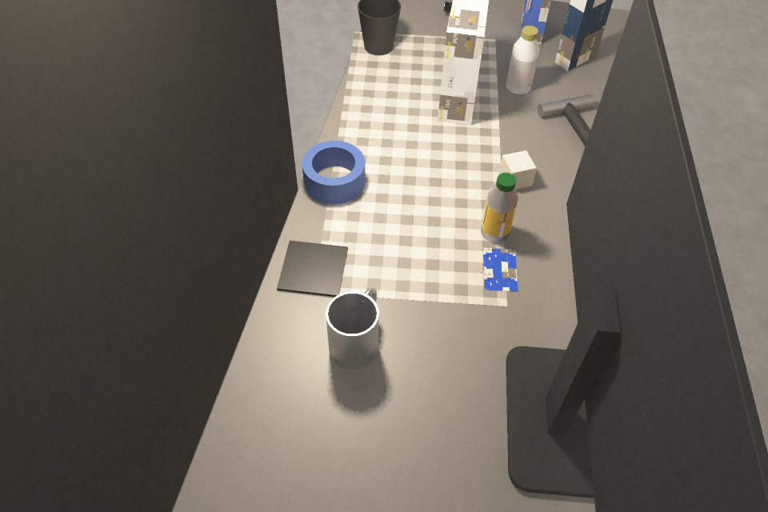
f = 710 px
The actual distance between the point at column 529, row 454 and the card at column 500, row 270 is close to three hundred nineteen millimetres.
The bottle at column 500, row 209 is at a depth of one thousand one hundred thirty-five millimetres.
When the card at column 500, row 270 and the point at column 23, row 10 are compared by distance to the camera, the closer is the point at column 23, row 10.
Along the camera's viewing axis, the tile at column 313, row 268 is one thousand one hundred fifty-seven millimetres out.
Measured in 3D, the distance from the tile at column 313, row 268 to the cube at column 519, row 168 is four hundred four millimetres.
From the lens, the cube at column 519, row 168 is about one thousand two hundred forty-five millimetres away.
